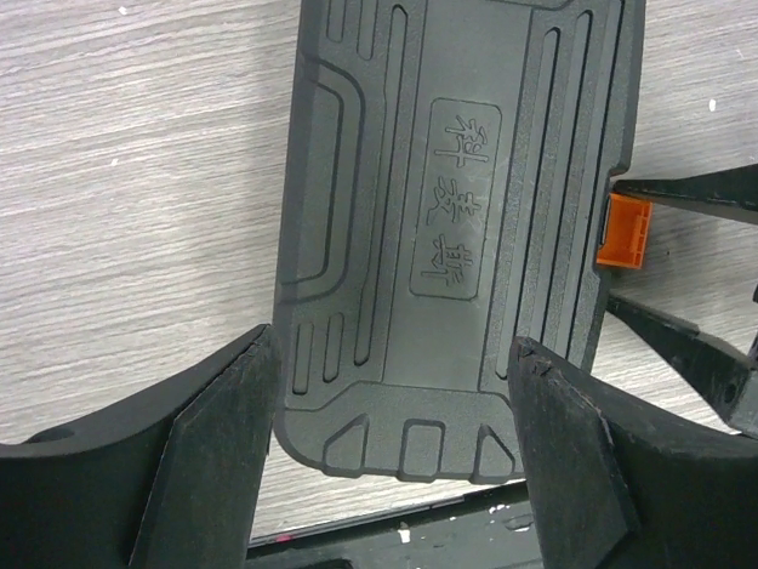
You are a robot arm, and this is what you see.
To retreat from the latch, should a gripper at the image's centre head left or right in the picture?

left

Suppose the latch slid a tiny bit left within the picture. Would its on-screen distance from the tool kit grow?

no

